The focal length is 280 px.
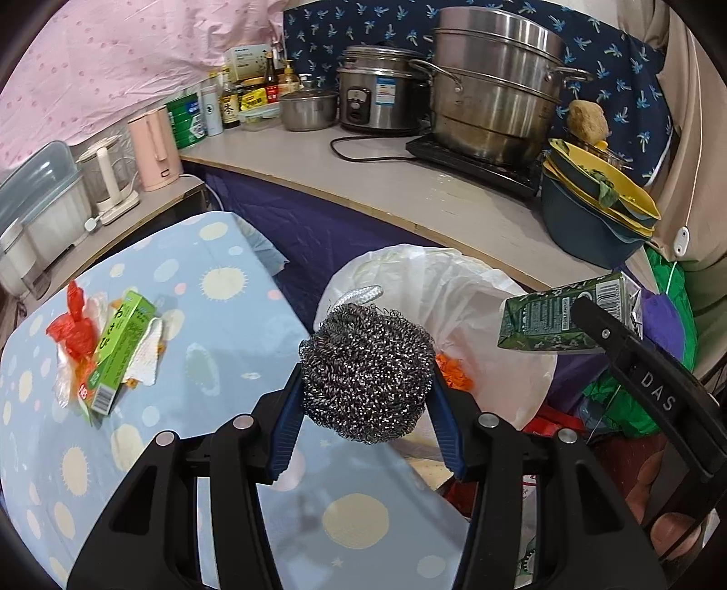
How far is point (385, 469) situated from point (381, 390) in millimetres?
163

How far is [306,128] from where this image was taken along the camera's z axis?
2.283ft

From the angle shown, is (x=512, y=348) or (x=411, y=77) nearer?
(x=512, y=348)

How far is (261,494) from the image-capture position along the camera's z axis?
0.178 metres

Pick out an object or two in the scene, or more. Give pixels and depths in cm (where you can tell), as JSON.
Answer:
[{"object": "steel wool scourer", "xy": [366, 370], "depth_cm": 9.7}, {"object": "green box", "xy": [121, 352]}, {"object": "white-bagged trash bin", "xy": [477, 295], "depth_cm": 34.8}, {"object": "carton", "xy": [564, 316], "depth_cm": 15.3}, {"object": "pink kettle", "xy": [155, 150], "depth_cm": 53.5}, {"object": "blue spotted table", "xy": [218, 282], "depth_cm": 33.5}]

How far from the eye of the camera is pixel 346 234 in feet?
1.907

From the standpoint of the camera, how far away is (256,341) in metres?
0.284

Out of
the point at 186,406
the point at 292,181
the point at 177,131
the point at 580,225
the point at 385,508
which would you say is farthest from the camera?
the point at 177,131

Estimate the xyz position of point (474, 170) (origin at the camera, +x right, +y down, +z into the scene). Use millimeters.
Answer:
(206, -232, 458)

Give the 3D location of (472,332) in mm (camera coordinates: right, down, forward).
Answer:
(157, 56, 383)

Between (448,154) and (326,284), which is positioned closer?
(448,154)

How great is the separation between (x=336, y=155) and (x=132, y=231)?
0.529 metres

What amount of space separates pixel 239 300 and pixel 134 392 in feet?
0.579

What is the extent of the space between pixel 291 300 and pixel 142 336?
0.643 metres

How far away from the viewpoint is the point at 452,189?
457 mm

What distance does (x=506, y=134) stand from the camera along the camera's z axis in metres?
0.403

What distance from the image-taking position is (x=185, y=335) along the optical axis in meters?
0.274

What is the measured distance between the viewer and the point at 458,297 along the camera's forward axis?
0.369 metres
